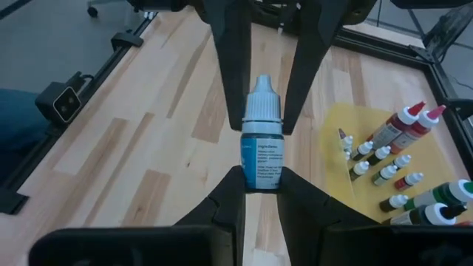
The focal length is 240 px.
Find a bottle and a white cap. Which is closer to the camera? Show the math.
Bottle: pixel (261, 142), depth ~ 9.7 cm
White cap: pixel (397, 199), depth ~ 36.0 cm
Comparison: 9.7 < 36.0
Closer to the camera: bottle
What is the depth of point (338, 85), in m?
0.559
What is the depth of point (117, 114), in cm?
40.2
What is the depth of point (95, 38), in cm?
170.4
